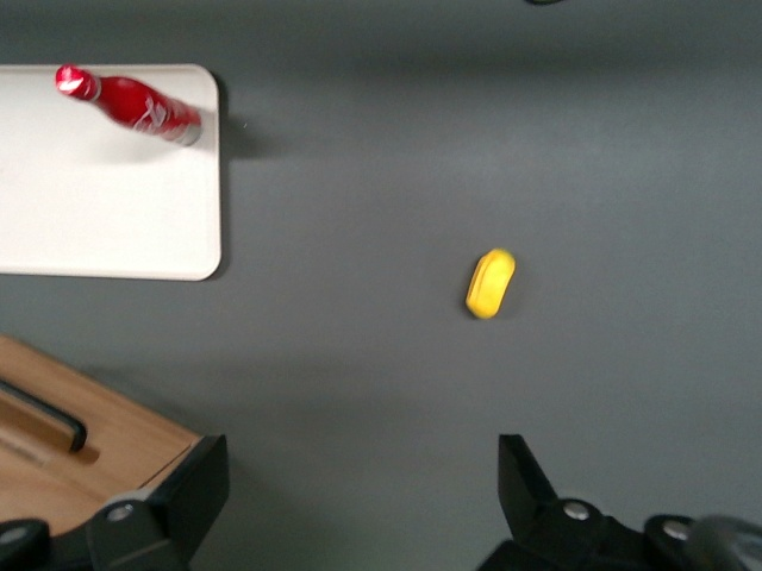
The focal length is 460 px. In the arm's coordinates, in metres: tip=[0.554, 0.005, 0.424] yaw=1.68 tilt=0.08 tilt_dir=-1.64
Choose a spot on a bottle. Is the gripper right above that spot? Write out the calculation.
Bottle: pixel (133, 104)
Going straight down, the gripper lands at: (408, 289)
Offset right in the image ≈ -0.265 m
Offset up in the image ≈ 0.204 m
Image right, in the arm's axes = (cos(yaw), sin(yaw)) = (cos(1.68), sin(1.68)) = (-0.109, 0.994)
Image up, in the arm's axes = (-sin(yaw), cos(yaw)) = (-0.994, -0.109)
Move = offset right × image right + offset up × image up = -0.265 × (-0.109, 0.994) + 0.204 × (-0.994, -0.109) = (-0.174, -0.286) m
Target = tip + move = (0.554, 0.005) + (-0.174, -0.286) = (0.380, -0.281) m
Length of the move = √((-0.174)² + (-0.286)²) = 0.335 m
Lined up (within 0.02 m)? 0.335 ≥ 0.02, so no
